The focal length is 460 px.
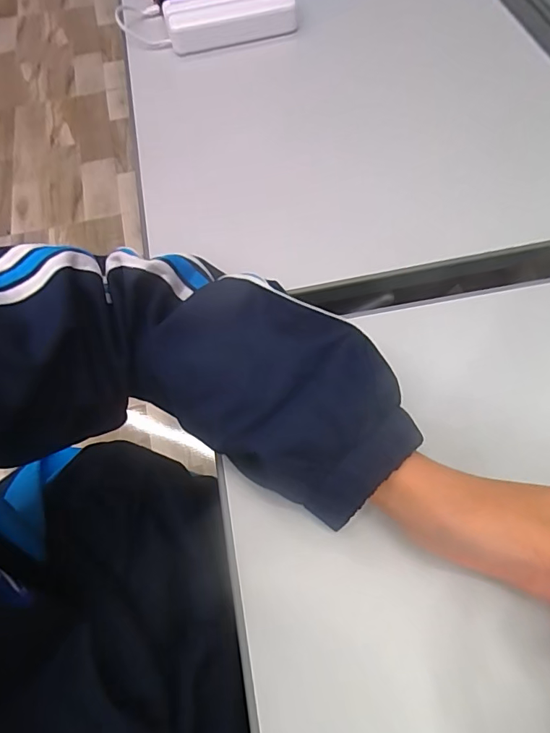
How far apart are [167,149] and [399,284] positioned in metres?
0.489

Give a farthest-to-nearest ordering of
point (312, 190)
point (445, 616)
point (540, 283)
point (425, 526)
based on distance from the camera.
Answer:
point (312, 190), point (540, 283), point (445, 616), point (425, 526)

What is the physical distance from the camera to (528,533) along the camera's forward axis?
20.6 cm

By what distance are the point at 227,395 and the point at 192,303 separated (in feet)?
0.210

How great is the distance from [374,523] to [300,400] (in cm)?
9.3

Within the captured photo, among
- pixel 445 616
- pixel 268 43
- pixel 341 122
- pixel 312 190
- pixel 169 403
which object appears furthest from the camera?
pixel 312 190

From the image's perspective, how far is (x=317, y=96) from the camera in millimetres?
621

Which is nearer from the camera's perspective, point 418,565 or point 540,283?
point 418,565

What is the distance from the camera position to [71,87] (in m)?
1.585

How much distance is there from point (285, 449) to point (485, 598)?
0.144 m

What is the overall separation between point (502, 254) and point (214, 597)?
0.360 metres

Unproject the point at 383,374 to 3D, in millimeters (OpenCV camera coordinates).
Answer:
(61, 6, 261)

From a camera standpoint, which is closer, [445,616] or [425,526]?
[425,526]

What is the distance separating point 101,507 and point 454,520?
31.0cm

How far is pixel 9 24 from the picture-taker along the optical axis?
182.5 cm

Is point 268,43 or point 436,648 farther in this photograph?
point 268,43

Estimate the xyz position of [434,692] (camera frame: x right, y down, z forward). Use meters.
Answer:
(0.084, 0.174, 0.238)

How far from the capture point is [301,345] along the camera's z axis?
27.2cm

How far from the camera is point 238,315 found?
0.927 feet

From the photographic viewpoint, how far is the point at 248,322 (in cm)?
28.1

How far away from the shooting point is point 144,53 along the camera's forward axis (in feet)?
1.805

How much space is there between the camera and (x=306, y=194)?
2.521ft

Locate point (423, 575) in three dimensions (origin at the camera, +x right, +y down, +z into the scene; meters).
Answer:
(0.087, 0.124, 0.267)
